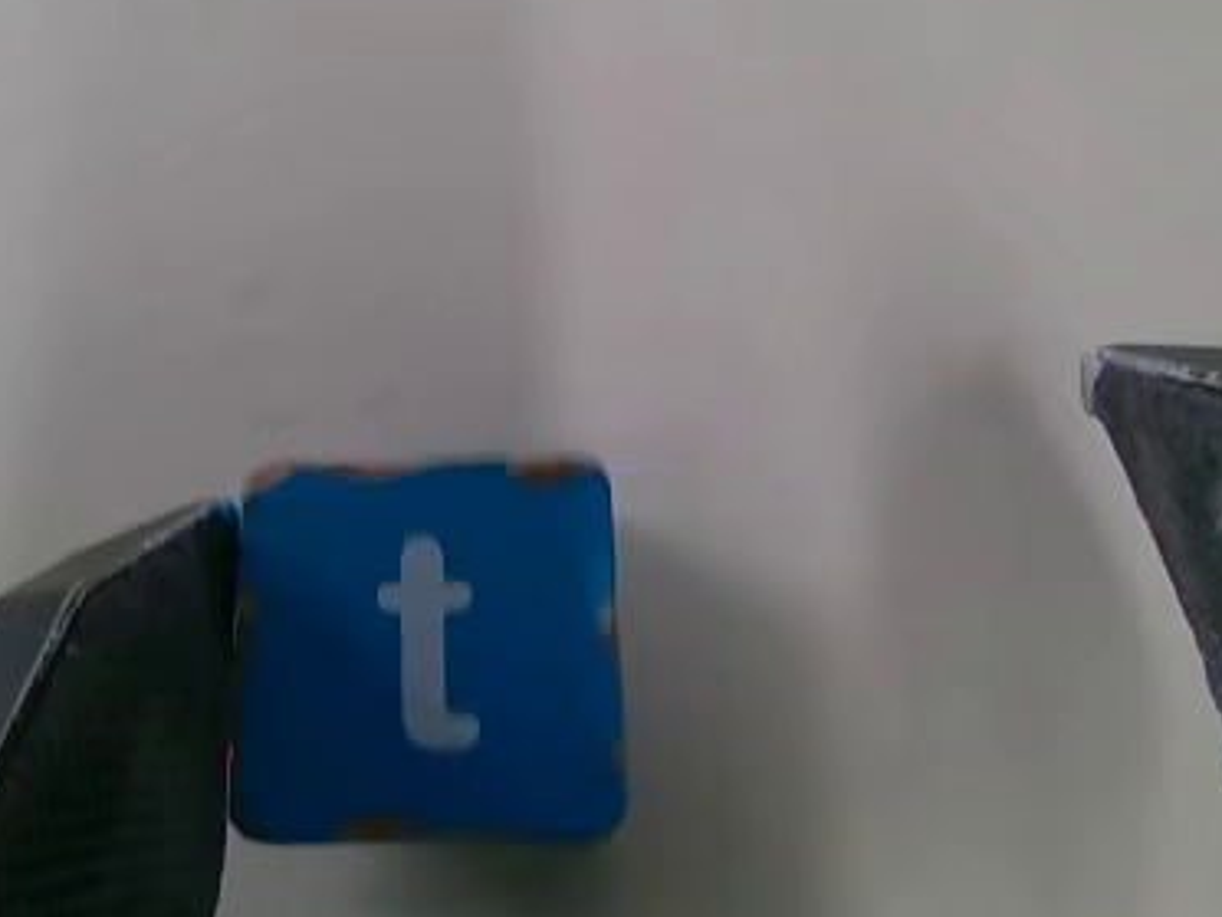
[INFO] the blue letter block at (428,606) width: 2.8 cm
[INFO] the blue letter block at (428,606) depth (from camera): 10.0 cm
